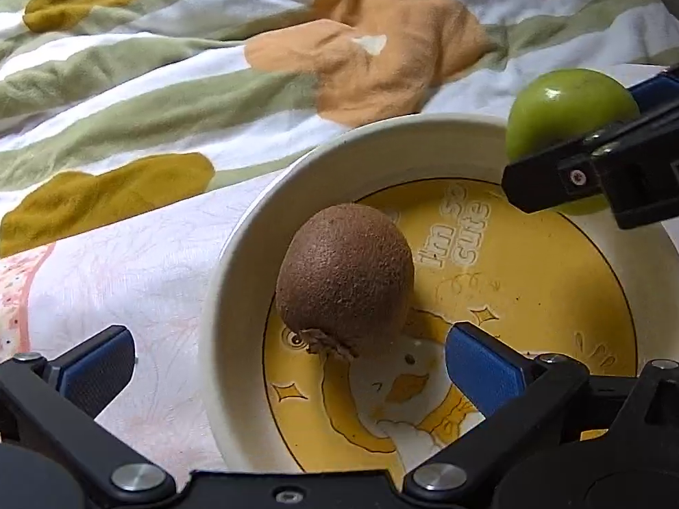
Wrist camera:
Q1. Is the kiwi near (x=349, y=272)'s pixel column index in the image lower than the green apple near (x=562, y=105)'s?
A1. yes

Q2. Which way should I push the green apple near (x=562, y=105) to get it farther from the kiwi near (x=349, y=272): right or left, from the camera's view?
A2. right

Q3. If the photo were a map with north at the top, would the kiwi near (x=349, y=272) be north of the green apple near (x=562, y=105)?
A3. no

